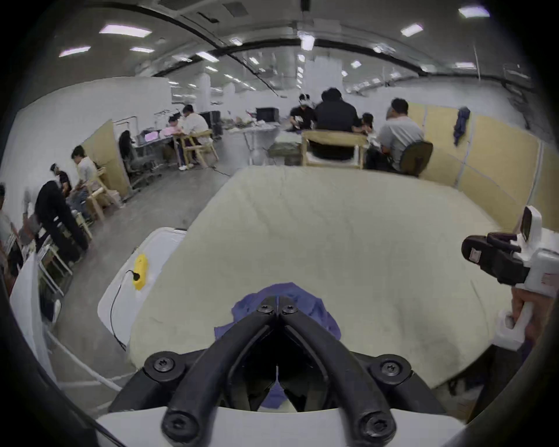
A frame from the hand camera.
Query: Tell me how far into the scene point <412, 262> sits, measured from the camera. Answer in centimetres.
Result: Approximately 39.2 cm
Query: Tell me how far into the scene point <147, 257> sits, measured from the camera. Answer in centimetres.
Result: Approximately 62.8 cm
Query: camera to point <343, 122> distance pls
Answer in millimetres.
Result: Approximately 1137 mm
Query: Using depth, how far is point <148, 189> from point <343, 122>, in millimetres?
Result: Approximately 2965 mm
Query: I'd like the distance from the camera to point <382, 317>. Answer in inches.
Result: Approximately 11.2 in
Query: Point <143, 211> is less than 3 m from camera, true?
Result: Yes
